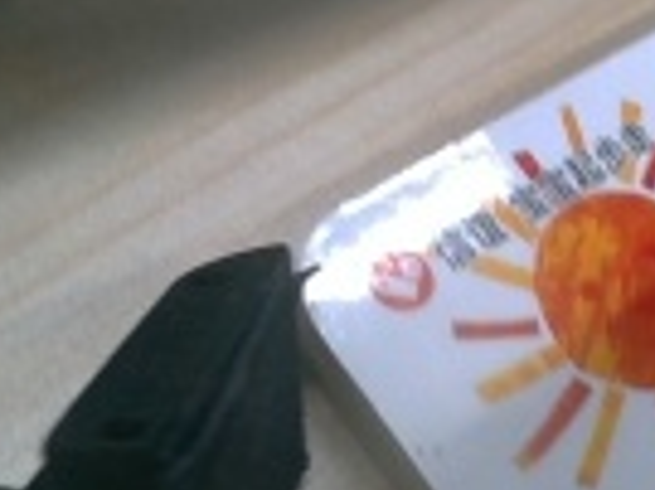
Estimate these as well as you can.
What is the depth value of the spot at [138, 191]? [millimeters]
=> Close to 119 mm.
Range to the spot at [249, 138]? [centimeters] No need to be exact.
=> Looks like 12 cm.
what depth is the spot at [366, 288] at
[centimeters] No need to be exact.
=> 12 cm or so.
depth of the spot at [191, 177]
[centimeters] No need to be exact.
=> Estimated at 12 cm.
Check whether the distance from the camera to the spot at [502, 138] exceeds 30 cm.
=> no
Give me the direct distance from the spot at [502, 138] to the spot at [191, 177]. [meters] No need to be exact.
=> It's about 0.04 m.
